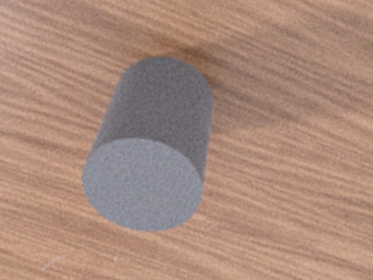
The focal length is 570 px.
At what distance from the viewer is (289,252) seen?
32.7cm

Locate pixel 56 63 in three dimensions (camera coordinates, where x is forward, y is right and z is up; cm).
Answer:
(27.4, -5.8, 3.4)

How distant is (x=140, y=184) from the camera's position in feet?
0.734

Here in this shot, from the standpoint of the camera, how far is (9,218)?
332 mm

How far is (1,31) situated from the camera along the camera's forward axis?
26.9 cm

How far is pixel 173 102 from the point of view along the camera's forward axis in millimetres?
236

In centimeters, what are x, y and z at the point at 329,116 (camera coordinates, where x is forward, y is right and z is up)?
(27.3, 6.9, 1.1)

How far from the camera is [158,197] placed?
22.7 centimetres

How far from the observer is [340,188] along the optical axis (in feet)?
0.974

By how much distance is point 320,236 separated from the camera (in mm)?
317
